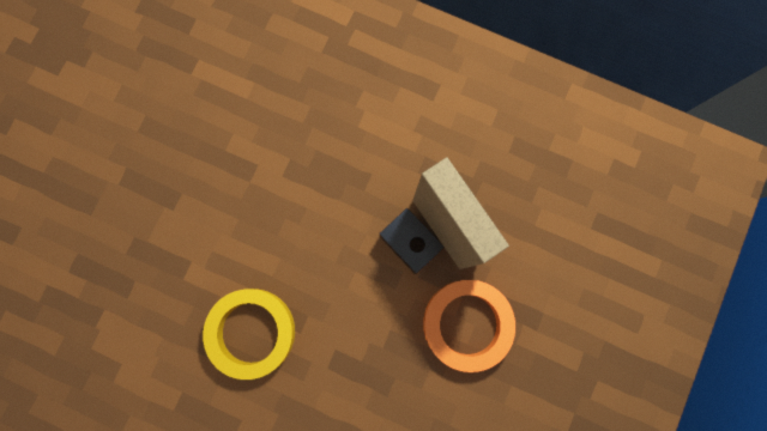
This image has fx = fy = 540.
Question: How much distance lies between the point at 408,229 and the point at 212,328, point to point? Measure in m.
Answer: Around 0.273 m.

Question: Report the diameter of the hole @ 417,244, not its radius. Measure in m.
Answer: Around 0.020 m.

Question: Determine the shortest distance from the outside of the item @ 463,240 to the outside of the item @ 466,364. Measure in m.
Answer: Around 0.015 m.

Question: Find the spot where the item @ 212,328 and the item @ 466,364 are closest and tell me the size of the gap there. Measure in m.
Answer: Around 0.166 m.

